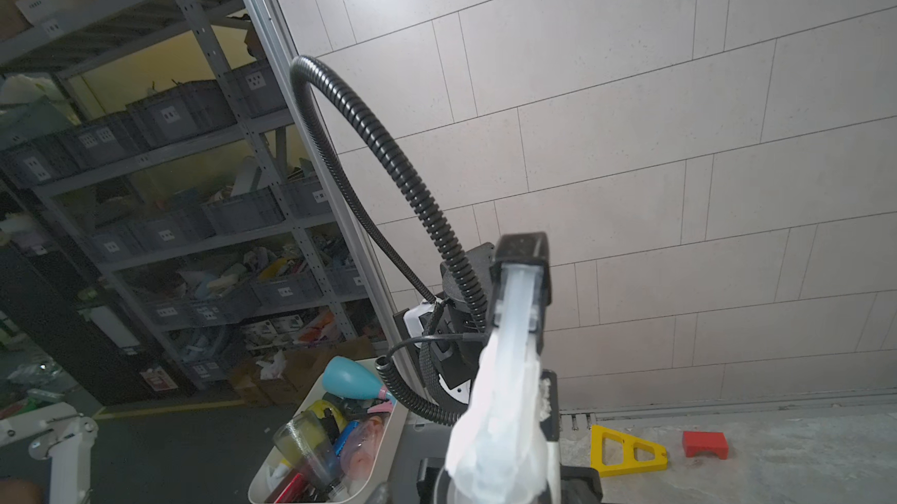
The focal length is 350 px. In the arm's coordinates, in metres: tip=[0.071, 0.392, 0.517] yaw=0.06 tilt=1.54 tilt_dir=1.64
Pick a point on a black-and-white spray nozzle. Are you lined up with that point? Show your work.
Black-and-white spray nozzle: pixel (502, 399)
Going straight down, the gripper lands at: (481, 497)
Error right in the image ≈ 0.012 m
Error up in the image ≈ -0.002 m
Image right, in the arm's axes = (cos(yaw), sin(yaw)) = (cos(0.06), sin(0.06)) = (0.998, 0.060)
Image up, in the arm's axes = (-sin(yaw), cos(yaw)) = (-0.060, 0.998)
Move = error right × image right + error up × image up = 0.012 × (0.998, 0.060) + (-0.002) × (-0.060, 0.998) = (0.012, -0.001) m
New position = tip + move = (0.071, 0.392) + (0.012, -0.001) = (0.083, 0.391) m
Distance to move = √(0.012² + (-0.001)²) = 0.012 m
Lined up (within 0.02 m)? 0.012 < 0.02, so yes
